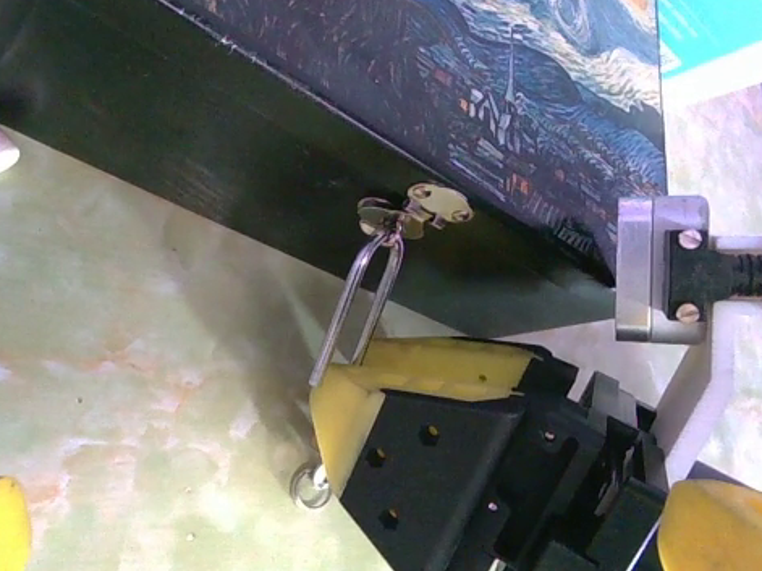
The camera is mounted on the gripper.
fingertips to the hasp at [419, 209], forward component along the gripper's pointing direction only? about 10.0cm
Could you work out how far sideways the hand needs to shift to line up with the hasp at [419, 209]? right: 2.1cm
